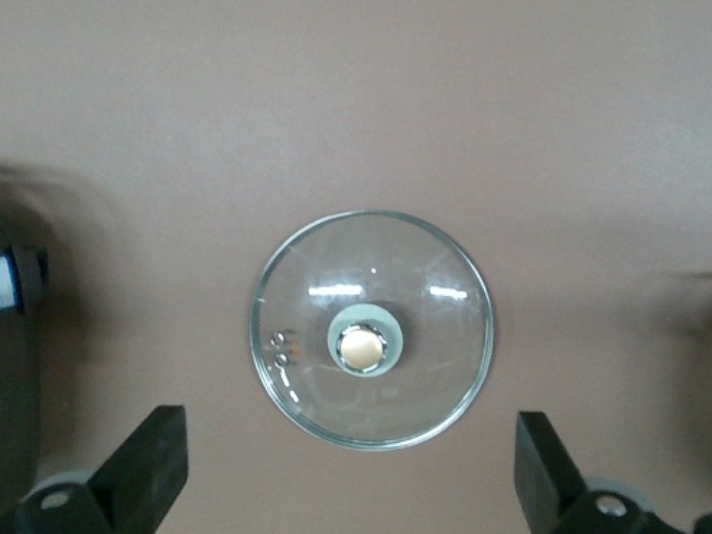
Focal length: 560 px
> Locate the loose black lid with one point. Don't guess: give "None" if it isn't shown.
None
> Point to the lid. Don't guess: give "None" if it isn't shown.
column 425, row 311
